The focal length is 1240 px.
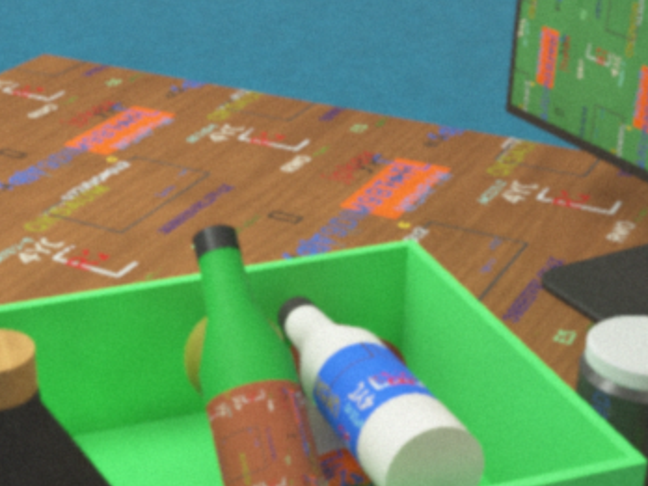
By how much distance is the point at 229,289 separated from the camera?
782mm

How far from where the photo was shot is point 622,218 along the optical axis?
4.255ft

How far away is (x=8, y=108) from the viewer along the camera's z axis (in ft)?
5.11

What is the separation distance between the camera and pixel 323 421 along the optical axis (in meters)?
0.81

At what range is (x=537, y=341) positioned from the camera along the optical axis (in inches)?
42.23

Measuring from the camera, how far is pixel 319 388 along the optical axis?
30.86 inches

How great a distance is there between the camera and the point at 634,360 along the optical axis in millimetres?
791
